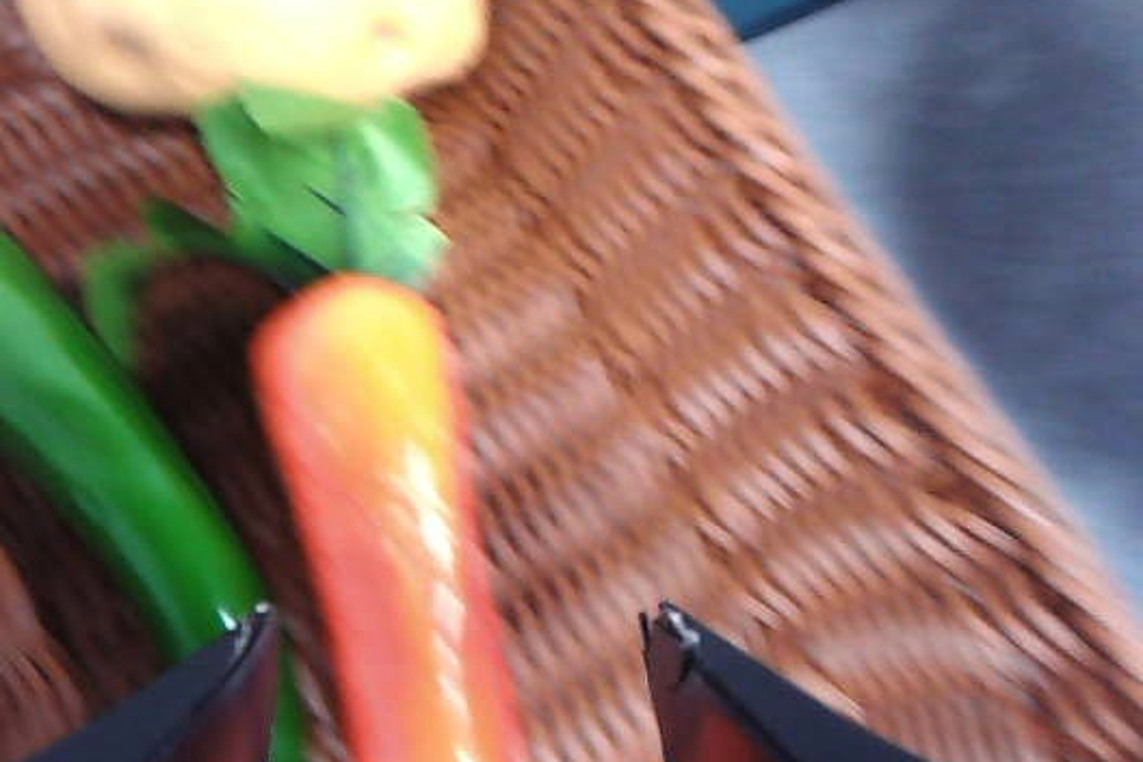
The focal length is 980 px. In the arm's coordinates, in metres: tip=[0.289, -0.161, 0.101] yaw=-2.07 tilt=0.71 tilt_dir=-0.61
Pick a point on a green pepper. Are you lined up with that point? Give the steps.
Green pepper: at (42, 418)
Spot straight below the gripper: (446, 710)
Gap right in the picture ≈ -0.073 m
Gap up in the picture ≈ 0.051 m
Picture right, in the arm's axes = (cos(yaw), sin(yaw)) = (cos(-2.07), sin(-2.07)) = (-0.479, -0.878)
Picture up, in the arm's axes = (-sin(yaw), cos(yaw)) = (0.878, -0.479)
Move = gap right · picture right + gap up · picture up = -0.073 · (-0.479, -0.878) + 0.051 · (0.878, -0.479) = (0.080, 0.040) m
Goal = tip + move = (0.289, -0.161) + (0.080, 0.040) = (0.369, -0.121) m
Length of the move = √(0.080² + 0.040²) = 0.089 m
Lined up (within 0.02 m)? 0.089 ≥ 0.02, so no
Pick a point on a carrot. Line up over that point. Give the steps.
Carrot: at (397, 594)
Spot straight below the gripper: (446, 710)
Gap right in the picture ≈ -0.009 m
Gap up in the picture ≈ 0.019 m
Picture right, in the arm's axes = (cos(yaw), sin(yaw)) = (cos(-2.07), sin(-2.07)) = (-0.479, -0.878)
Picture up, in the arm's axes = (-sin(yaw), cos(yaw)) = (0.878, -0.479)
Move = gap right · picture right + gap up · picture up = -0.009 · (-0.479, -0.878) + 0.019 · (0.878, -0.479) = (0.021, -0.001) m
Goal = tip + move = (0.289, -0.161) + (0.021, -0.001) = (0.310, -0.162) m
Length of the move = √(0.021² + (-0.001)²) = 0.021 m
Lined up before moving (within 0.02 m)? 0.021 ≥ 0.02, so no
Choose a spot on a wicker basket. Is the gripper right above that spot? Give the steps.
Wicker basket: at (732, 507)
Spot straight below the gripper: (446, 710)
Gap right in the picture ≈ 0.063 m
Gap up in the picture ≈ 0.043 m
Picture right, in the arm's axes = (cos(yaw), sin(yaw)) = (cos(-2.07), sin(-2.07)) = (-0.479, -0.878)
Picture up, in the arm's axes = (-sin(yaw), cos(yaw)) = (0.878, -0.479)
Move = gap right · picture right + gap up · picture up = 0.063 · (-0.479, -0.878) + 0.043 · (0.878, -0.479) = (0.008, -0.076) m
Goal = tip + move = (0.289, -0.161) + (0.008, -0.076) = (0.297, -0.237) m
Length of the move = √(0.008² + (-0.076)²) = 0.076 m
Lined up (within 0.02 m)? 0.076 ≥ 0.02, so no
